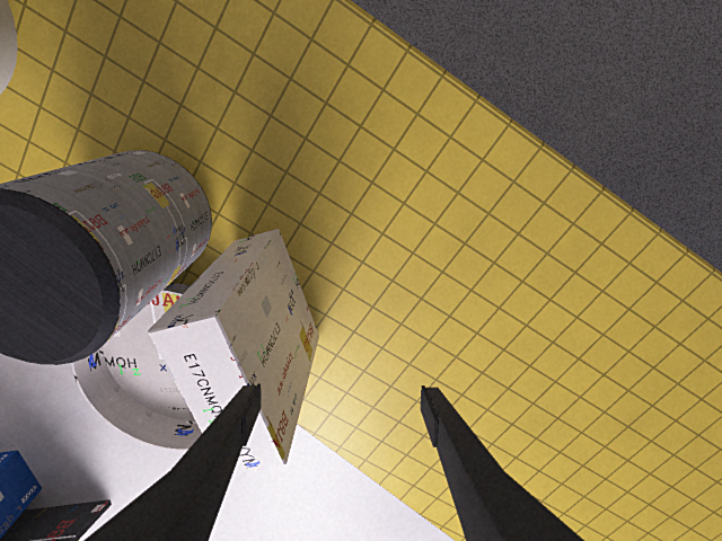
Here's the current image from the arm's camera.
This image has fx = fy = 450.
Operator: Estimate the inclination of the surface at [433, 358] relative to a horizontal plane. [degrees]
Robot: Approx. 0 degrees.
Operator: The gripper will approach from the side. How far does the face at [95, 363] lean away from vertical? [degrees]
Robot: Approx. 16 degrees.
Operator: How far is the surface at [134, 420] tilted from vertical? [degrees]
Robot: Approx. 16 degrees.
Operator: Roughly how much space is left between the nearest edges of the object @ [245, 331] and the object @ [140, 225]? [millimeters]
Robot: Approx. 14 mm.
